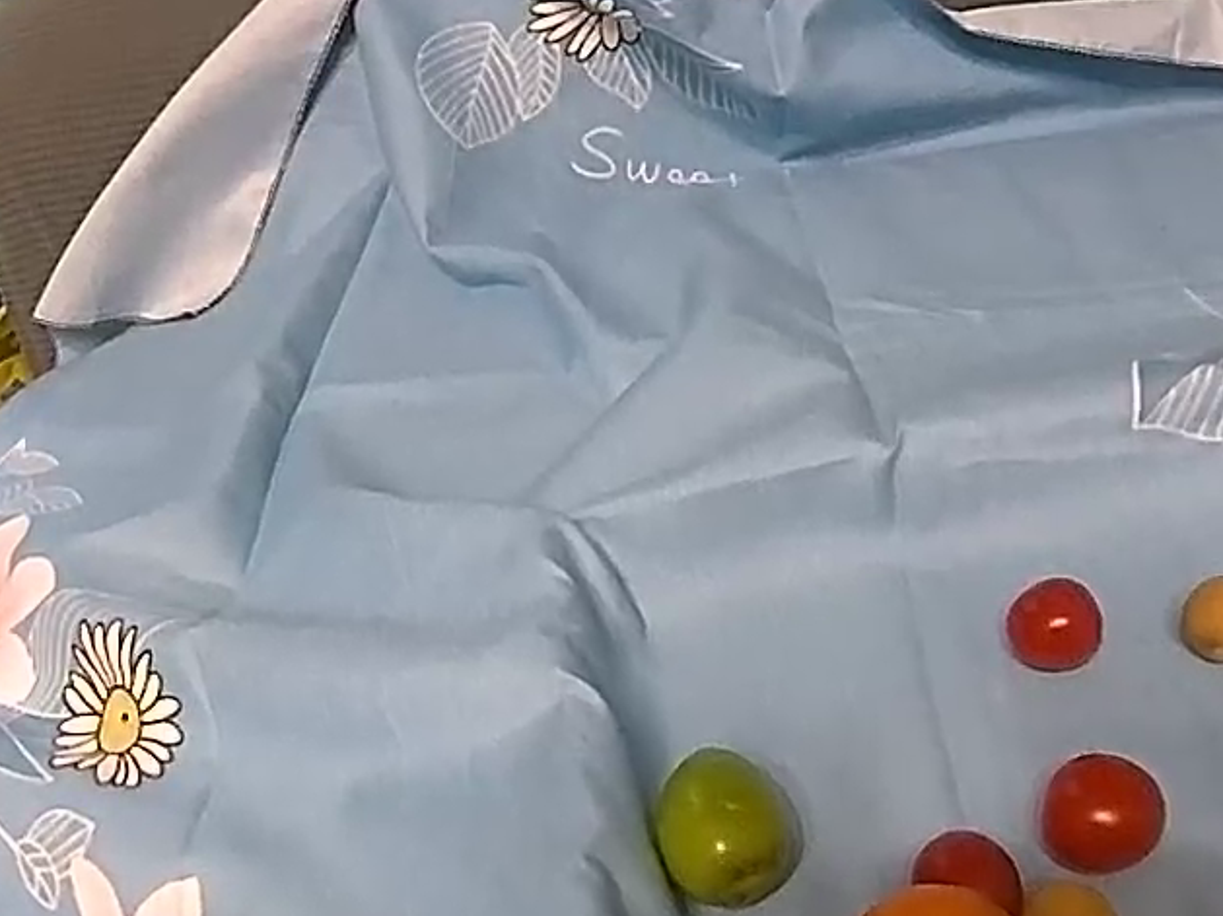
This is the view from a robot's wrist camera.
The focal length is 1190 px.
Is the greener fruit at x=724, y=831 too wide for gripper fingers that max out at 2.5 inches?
no
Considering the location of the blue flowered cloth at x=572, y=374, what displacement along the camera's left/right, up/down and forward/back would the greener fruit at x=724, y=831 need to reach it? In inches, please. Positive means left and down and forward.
2.7, -6.0, 6.8
